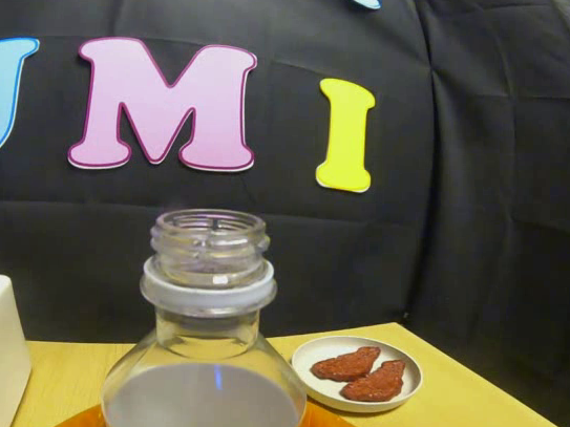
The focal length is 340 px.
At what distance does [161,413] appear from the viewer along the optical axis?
0.229ft

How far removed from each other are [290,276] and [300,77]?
52.1cm

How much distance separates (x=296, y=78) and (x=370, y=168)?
1.002 feet

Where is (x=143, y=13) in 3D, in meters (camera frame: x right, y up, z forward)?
(-0.256, 0.502, 0.566)

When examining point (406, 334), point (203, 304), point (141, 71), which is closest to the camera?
point (203, 304)

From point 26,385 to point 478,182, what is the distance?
1158mm

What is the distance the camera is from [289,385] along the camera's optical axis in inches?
3.53

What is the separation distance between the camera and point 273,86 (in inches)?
27.97

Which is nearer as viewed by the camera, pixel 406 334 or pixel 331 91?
pixel 406 334

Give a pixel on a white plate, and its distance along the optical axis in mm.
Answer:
[311,359], 483 mm

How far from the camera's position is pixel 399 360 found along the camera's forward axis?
0.477 metres

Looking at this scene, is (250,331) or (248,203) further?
(248,203)

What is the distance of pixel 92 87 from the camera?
52.7 cm

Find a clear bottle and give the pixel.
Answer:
(203, 413)

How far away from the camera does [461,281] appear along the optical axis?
3.008ft

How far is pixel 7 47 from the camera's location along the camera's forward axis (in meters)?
0.431

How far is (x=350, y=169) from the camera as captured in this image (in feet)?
2.678

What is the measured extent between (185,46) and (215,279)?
2.296 ft

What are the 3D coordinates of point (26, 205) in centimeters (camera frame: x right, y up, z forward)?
(-44.1, 3.3, 47.7)
